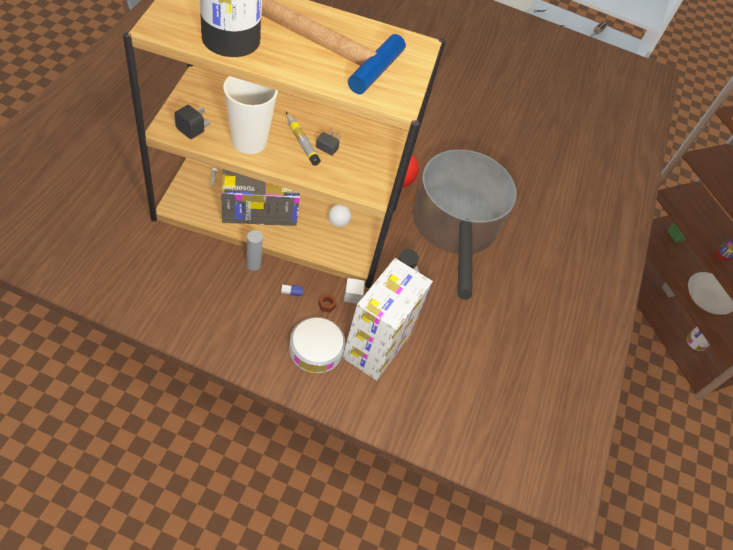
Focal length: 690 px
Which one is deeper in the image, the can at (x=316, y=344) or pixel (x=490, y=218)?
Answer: Pixel (x=490, y=218).
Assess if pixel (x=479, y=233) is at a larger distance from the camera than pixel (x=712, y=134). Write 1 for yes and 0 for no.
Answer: 0
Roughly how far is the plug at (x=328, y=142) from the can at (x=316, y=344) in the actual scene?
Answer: 12.1 inches.
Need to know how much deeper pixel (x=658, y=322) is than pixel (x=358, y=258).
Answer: 40.6 inches.
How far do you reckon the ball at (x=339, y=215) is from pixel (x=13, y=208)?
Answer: 21.3 inches.
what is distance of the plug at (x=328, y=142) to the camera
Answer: 41.5 inches.
